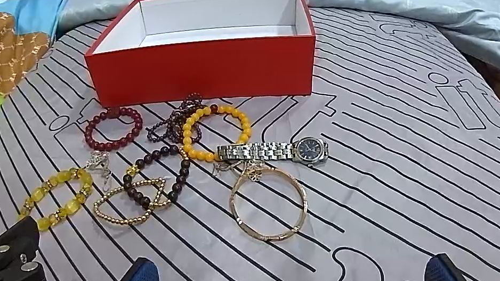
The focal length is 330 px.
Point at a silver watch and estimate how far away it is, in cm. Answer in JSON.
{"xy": [274, 151], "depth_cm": 27.7}
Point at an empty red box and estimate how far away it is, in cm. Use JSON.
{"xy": [204, 63], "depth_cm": 28.9}
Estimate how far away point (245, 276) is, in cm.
20.4
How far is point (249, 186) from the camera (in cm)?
25.5
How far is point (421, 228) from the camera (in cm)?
23.0
